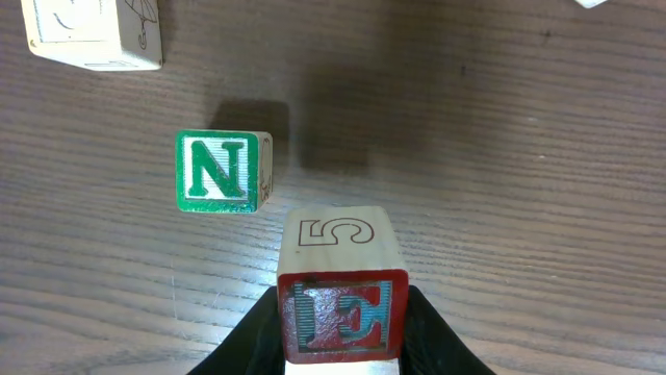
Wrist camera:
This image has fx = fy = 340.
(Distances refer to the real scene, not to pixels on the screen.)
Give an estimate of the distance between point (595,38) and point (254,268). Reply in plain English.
Roughly 18.2 cm.

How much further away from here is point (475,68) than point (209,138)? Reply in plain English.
2.8 cm, approximately.

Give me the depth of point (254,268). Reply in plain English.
15.8 cm, roughly.

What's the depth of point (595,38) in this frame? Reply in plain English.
About 14.4 cm from the camera.

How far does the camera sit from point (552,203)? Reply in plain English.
Roughly 15.6 cm.

